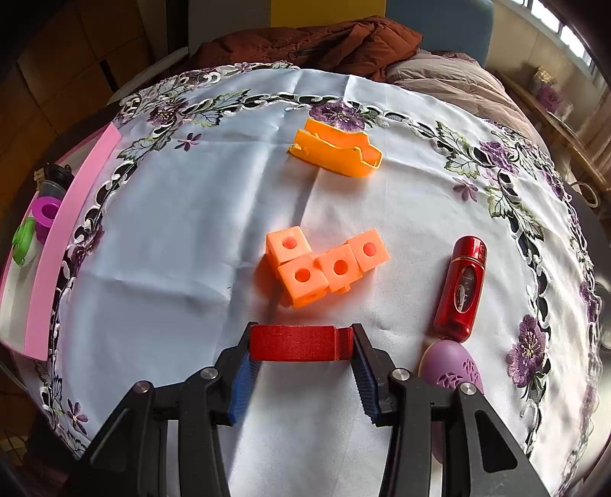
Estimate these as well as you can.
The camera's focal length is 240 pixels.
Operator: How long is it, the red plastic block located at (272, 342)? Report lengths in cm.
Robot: 5 centimetres
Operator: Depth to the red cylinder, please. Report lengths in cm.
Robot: 11 centimetres
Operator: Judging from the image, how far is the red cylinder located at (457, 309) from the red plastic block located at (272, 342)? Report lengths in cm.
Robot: 10 centimetres
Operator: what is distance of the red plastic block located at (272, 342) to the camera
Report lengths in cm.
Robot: 10 centimetres
